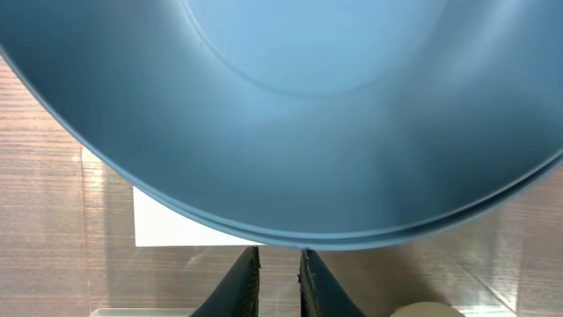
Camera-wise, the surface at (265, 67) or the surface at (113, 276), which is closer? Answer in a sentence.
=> Comparing how far the surface at (265, 67) and the surface at (113, 276) are from the camera, the nearer is the surface at (265, 67).
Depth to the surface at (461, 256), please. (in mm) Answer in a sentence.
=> The surface at (461, 256) lies at roughly 168 mm from the camera.
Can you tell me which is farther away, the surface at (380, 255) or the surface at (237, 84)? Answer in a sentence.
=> Between the surface at (380, 255) and the surface at (237, 84), the one lying at greater depth is the surface at (380, 255).
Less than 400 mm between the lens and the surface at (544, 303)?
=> yes
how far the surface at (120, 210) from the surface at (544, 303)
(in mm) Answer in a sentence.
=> A straight line from the surface at (120, 210) to the surface at (544, 303) would be 257 mm long.
